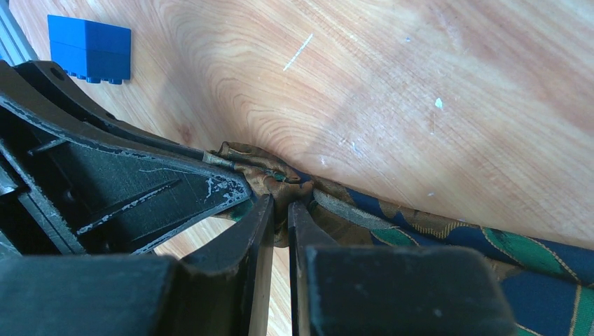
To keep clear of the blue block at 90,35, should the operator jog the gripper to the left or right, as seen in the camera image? right
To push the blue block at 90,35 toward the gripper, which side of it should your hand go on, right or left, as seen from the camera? left
